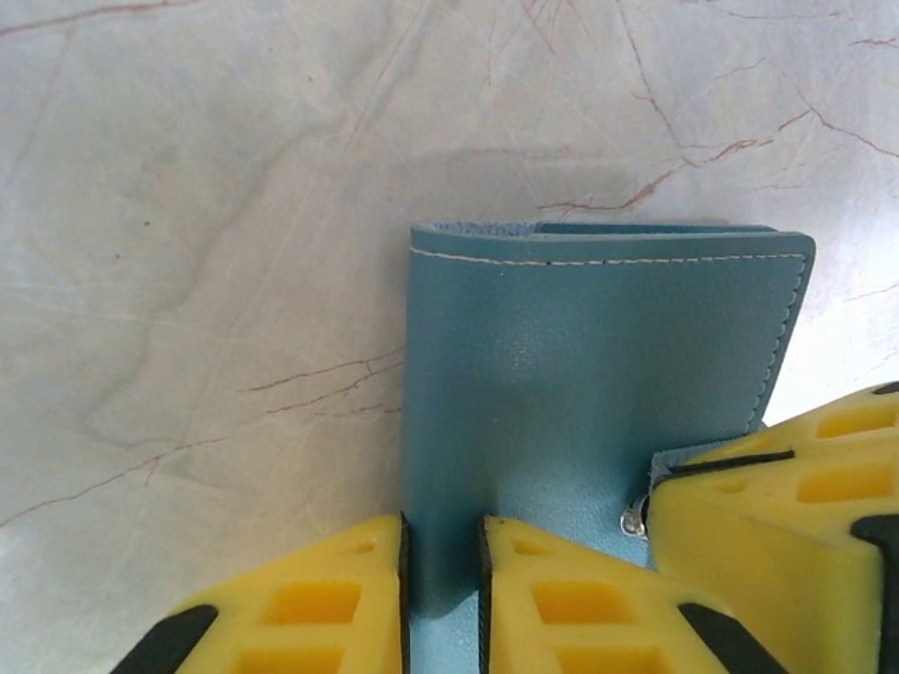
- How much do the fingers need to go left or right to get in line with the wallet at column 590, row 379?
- Right by 2.2 cm.
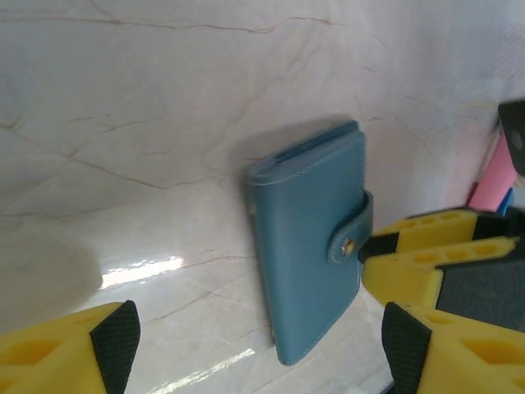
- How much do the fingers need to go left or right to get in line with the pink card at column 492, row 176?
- Right by 25.3 cm.
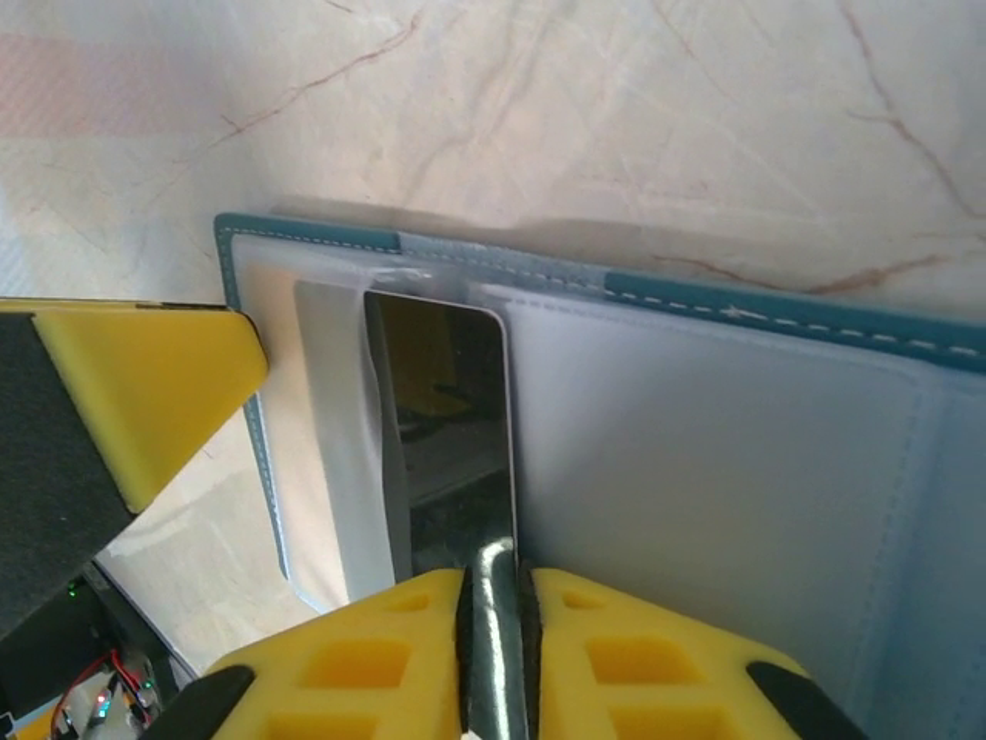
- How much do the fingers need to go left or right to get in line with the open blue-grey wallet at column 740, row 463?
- Right by 3.0 cm.
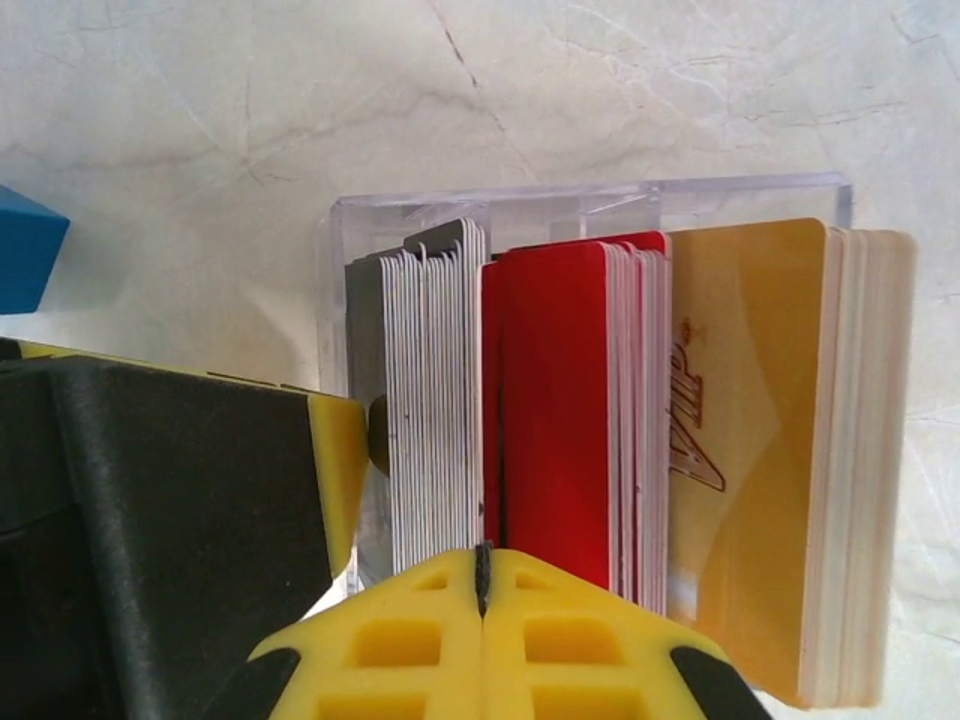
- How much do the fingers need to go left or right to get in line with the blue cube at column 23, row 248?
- Left by 12.9 cm.
